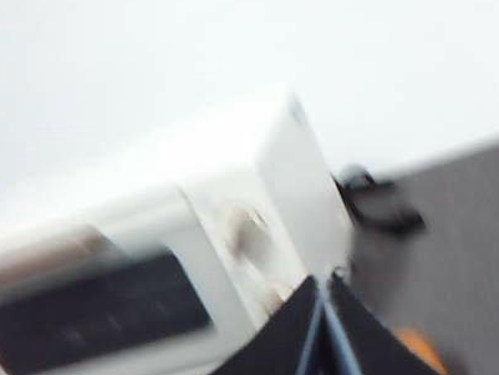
<question>how much to nudge the hand left or right for the oven at pixel (142,282)
(in cm)</question>
<answer>Left: 15.5 centimeters</answer>
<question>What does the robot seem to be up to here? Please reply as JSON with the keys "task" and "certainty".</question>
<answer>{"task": "unclear; the gripper is near a white appliance, perhaps approaching it or moving past it", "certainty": "low"}</answer>
<question>Along the gripper's pointing direction, how far is the fingertip plane from the oven at pixel (142,282)? (in cm)</question>
<answer>30.1 centimeters</answer>
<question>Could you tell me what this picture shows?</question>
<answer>A blurry, tilted view of a boxy white appliance with a dark window and knobs, with a dark gripper at the bottom edge and a grey surface to the right holding a black item and something orange.</answer>
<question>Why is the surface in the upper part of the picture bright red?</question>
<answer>It isn't red; it's white.</answer>
